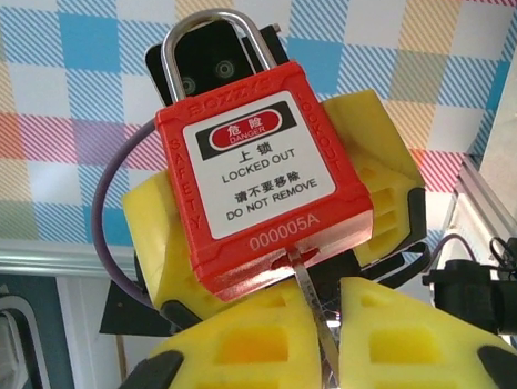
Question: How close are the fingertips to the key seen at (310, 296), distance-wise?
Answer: about 1.3 cm

